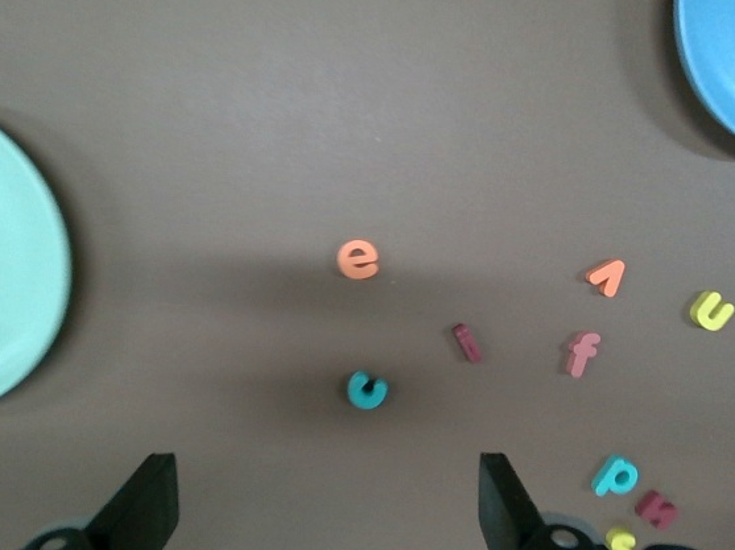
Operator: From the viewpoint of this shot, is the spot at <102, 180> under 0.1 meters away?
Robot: Nope
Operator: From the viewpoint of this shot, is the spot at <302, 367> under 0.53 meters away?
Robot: Yep
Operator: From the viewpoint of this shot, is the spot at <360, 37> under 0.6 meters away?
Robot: Yep
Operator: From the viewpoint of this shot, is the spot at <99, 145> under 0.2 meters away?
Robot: Nope
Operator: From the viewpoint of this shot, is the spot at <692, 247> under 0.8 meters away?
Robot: Yep
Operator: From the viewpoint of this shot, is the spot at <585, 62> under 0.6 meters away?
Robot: Yep
